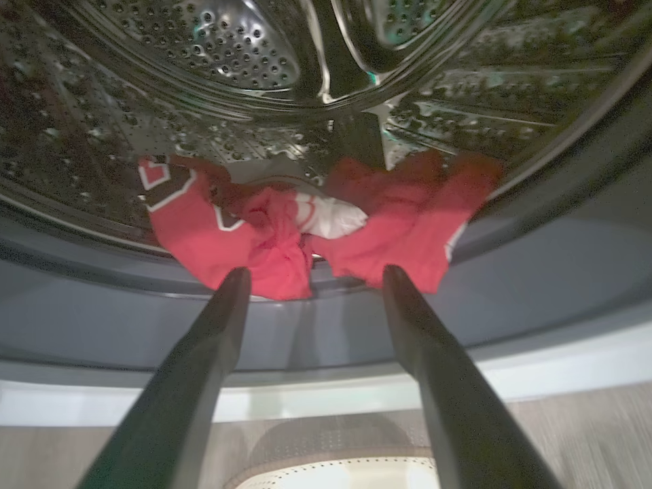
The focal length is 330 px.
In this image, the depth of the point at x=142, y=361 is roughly 20.4 cm.
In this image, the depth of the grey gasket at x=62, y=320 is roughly 20.1 cm.
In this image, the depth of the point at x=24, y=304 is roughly 19.6 cm.
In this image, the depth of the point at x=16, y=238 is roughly 20.8 cm.
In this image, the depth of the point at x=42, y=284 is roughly 20.8 cm.
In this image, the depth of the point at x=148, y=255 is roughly 24.2 cm.
